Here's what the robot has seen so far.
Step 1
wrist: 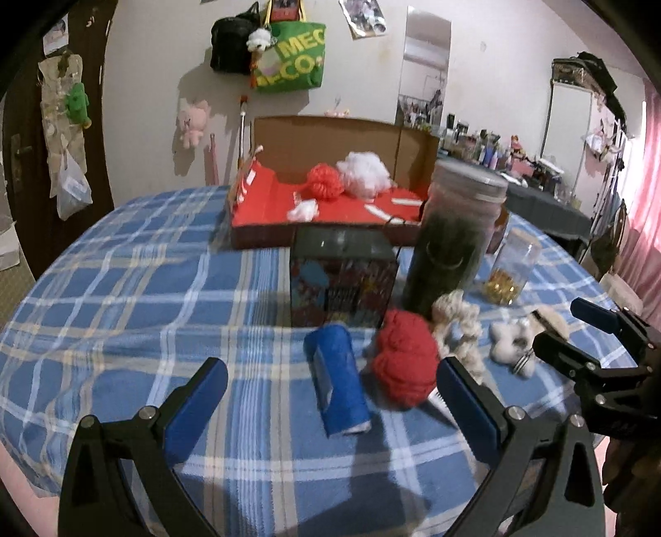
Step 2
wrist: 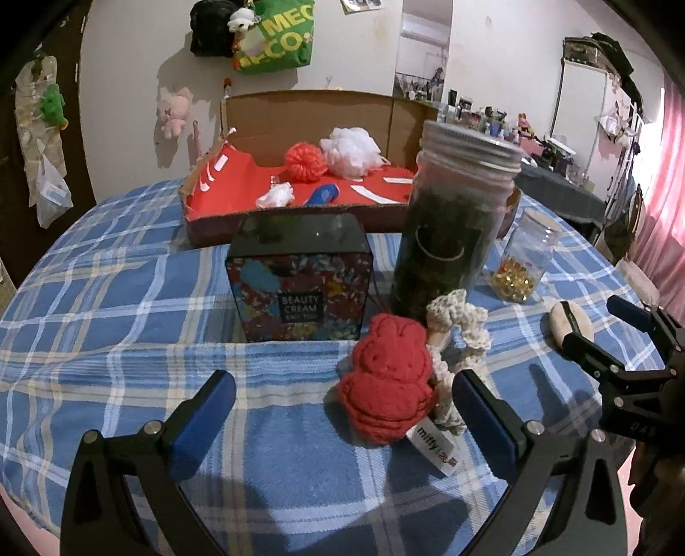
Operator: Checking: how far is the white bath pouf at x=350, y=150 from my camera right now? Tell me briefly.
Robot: Depth: 346 mm.
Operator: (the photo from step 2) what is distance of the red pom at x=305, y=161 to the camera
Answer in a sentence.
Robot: The depth is 324 mm.
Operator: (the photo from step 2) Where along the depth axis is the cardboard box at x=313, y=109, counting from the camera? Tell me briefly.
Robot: Depth: 352 mm.
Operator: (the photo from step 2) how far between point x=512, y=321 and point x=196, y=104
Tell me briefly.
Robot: approx 1452 mm
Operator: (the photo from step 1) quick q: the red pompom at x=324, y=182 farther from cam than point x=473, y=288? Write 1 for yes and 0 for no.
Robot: 1
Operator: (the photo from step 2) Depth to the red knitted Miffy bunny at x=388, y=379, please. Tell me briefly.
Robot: Maybe 115 mm.
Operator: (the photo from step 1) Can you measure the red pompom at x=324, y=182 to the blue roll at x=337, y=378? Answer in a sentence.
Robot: I get 322 mm.
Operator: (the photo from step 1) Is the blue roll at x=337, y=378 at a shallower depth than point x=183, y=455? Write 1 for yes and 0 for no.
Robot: 0
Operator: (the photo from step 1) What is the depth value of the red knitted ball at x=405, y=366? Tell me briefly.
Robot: Looks like 140 mm.
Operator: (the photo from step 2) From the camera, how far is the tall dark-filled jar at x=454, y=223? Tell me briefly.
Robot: 122 mm.
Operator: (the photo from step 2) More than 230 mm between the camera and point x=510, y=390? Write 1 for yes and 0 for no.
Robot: 0
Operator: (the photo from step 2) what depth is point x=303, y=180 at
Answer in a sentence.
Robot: I'd estimate 345 mm.
